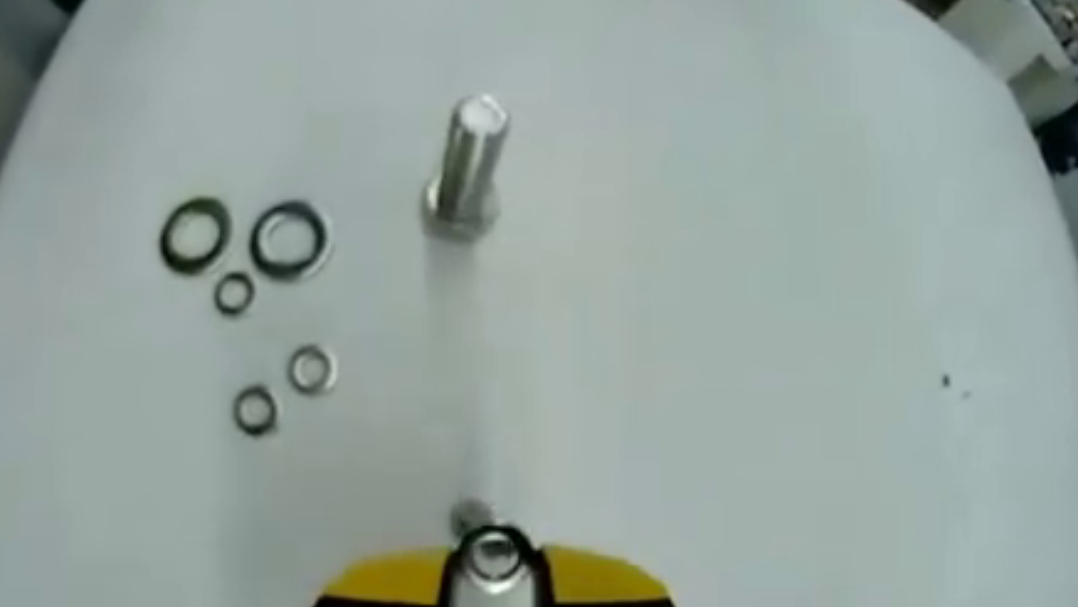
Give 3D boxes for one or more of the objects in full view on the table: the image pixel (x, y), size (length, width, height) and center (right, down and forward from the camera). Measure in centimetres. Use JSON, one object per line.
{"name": "silver metal bolt", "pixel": [462, 201], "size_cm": [2.6, 2.2, 6.6], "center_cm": [-2.5, -4.6, 18.5]}

